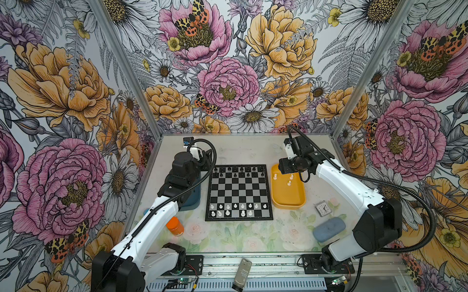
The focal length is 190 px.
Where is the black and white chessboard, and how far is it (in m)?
(243, 194), 0.936 m
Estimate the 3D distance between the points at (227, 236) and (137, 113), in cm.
80.9
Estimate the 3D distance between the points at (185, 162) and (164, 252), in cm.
32.0
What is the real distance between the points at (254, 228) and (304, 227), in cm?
23.2
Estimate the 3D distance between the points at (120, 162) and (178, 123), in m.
0.43
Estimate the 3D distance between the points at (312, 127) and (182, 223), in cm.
98.4
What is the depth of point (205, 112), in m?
1.14
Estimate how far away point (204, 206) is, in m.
0.91
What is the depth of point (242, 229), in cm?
85.3
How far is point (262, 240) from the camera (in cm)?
81.8
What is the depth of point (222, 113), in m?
1.14
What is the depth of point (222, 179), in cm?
98.3
